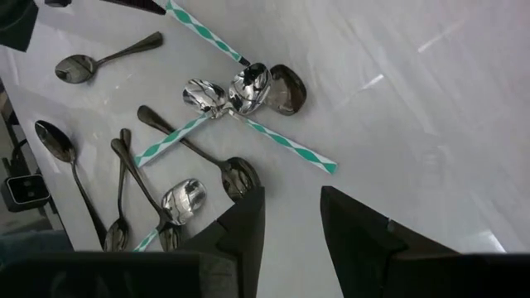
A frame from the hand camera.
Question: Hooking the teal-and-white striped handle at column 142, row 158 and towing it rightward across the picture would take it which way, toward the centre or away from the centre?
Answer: Toward the centre.

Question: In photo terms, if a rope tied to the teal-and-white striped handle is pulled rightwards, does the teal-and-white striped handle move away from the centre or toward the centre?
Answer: Toward the centre.

